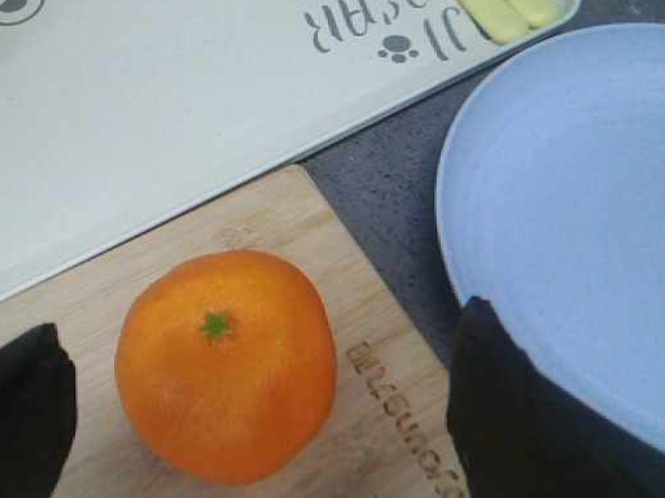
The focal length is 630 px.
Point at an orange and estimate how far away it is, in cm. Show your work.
Pixel: (226, 359)
Edges: (198, 257), (254, 480)
Size in pixels = √((254 − 198)² + (480 − 257)²) = 230 px
Physical size ≈ 7.1 cm
Depth = focal length × physical size ÷ size in pixels = 630 × 7.1 ÷ 230 = 19.4 cm
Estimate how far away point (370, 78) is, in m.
0.32
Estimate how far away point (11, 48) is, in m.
0.33
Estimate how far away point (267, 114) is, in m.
0.31
